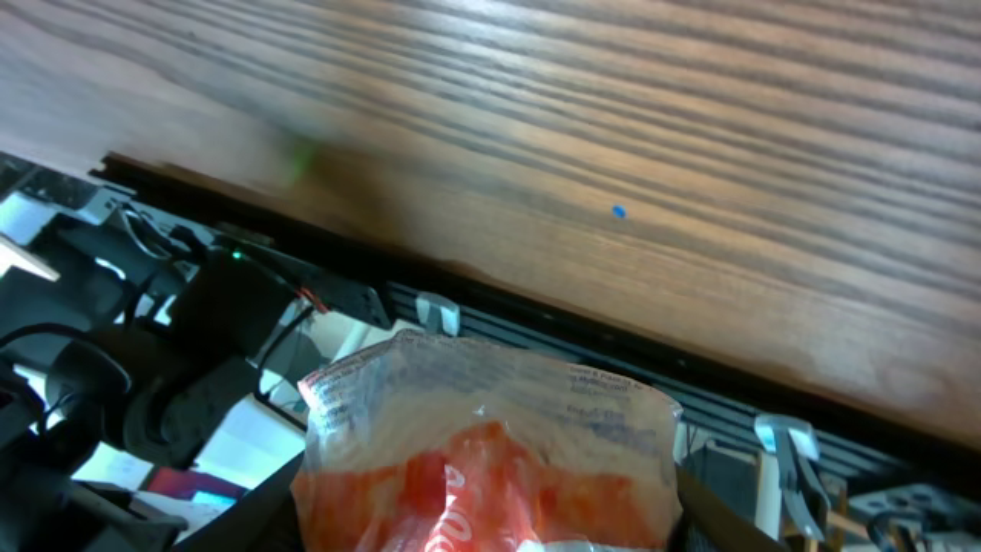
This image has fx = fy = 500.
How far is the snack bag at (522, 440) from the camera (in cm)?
7.6
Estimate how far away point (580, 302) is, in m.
0.281
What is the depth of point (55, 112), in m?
0.337
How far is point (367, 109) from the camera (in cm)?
21.3
